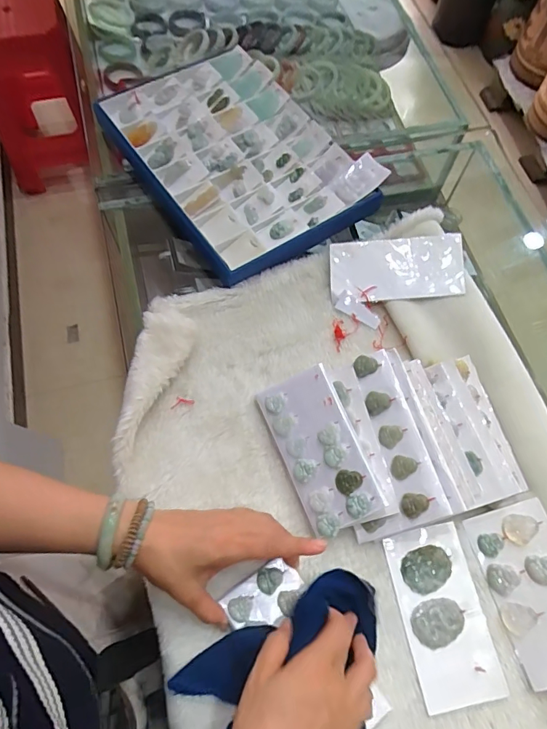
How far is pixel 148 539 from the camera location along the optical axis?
0.365 metres

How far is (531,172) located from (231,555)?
204.5 centimetres

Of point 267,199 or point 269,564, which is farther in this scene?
point 267,199

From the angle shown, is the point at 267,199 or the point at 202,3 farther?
the point at 202,3

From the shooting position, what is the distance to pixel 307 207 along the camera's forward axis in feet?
1.921

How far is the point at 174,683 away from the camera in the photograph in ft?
1.212

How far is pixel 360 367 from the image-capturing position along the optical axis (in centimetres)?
47.5

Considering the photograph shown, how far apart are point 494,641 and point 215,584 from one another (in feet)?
0.873

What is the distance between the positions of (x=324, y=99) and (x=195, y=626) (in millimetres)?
849

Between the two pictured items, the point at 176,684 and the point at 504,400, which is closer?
the point at 176,684

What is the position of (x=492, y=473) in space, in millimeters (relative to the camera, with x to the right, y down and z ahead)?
(220, 110, 443)

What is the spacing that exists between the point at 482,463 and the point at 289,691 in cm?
27.5

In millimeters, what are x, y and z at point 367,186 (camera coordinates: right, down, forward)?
(118, -221, 580)

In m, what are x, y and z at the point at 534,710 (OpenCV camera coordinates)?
(0.229, 0.304, 0.372)

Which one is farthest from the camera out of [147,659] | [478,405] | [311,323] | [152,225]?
[152,225]

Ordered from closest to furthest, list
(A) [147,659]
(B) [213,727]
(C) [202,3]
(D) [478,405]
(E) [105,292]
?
(B) [213,727], (A) [147,659], (D) [478,405], (C) [202,3], (E) [105,292]

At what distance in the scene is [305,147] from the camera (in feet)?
2.035

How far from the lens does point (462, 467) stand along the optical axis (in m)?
0.440

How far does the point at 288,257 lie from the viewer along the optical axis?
21.95 inches

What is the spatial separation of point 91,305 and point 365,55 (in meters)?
1.050

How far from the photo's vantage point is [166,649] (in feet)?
1.287

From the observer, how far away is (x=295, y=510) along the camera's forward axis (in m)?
0.441

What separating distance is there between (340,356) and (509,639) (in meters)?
0.321
